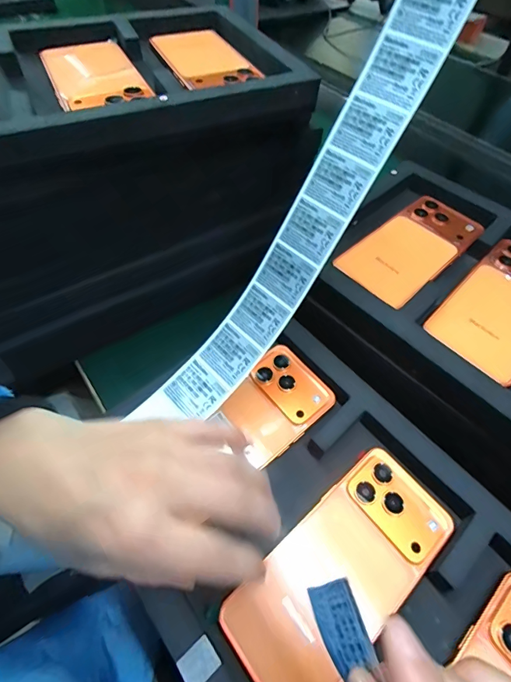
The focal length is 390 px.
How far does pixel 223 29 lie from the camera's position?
402mm

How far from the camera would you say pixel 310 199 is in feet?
0.865

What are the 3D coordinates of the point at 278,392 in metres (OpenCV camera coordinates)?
(0.021, 0.043, 0.345)

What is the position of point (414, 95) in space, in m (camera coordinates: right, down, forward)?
(0.098, -0.151, 0.218)

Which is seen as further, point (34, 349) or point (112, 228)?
point (34, 349)

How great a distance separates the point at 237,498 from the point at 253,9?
0.606 m

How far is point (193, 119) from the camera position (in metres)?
0.297

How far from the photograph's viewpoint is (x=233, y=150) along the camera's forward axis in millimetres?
350

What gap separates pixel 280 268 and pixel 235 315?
0.168 ft

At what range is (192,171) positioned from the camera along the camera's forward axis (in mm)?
352

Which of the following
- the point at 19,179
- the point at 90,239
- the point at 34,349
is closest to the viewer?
the point at 19,179

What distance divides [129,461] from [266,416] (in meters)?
0.155

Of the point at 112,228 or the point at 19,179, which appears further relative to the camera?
the point at 112,228

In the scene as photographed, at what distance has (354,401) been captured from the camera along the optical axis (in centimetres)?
32.8

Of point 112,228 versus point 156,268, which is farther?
point 156,268

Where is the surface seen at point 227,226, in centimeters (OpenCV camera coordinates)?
(-3.2, -13.4, 43.0)

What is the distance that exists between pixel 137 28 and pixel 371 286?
1.216ft

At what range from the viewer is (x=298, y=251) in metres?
0.274

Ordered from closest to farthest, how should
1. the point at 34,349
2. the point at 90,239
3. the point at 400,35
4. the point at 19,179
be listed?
the point at 400,35
the point at 19,179
the point at 90,239
the point at 34,349

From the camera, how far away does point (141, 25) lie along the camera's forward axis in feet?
1.260

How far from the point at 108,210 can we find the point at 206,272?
145mm

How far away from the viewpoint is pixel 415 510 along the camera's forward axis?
0.297 m

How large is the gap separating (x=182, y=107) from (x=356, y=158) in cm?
14.4
